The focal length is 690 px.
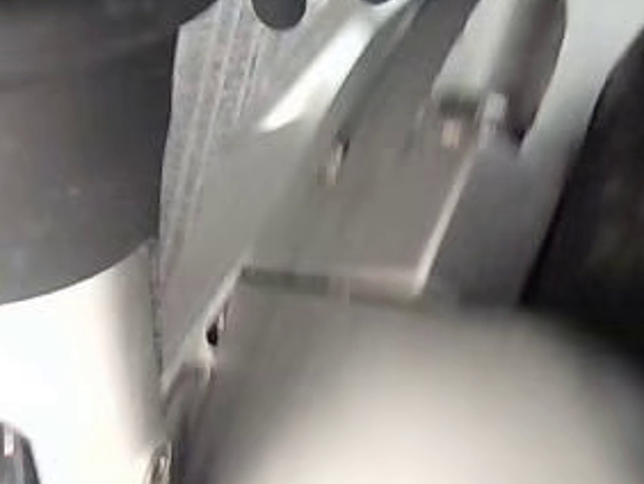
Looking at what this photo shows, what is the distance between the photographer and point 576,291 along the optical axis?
0.312 ft

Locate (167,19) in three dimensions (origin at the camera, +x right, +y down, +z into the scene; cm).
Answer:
(-1.2, -1.8, 5.5)

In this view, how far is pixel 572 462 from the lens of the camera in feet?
0.240

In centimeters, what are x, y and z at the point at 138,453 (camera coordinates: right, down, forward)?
(-1.9, 2.2, 7.2)

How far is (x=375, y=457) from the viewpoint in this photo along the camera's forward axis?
0.088m

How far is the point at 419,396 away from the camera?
88 millimetres

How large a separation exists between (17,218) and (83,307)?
0.011 metres

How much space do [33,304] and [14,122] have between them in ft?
0.052

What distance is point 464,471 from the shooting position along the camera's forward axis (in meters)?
0.079

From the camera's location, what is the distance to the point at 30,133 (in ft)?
0.158

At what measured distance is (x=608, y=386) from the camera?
7.8 centimetres

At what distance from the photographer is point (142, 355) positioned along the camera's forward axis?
0.066m

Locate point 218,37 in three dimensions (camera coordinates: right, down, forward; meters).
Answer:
(-0.092, -0.181, 0.606)

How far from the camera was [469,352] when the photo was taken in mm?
88
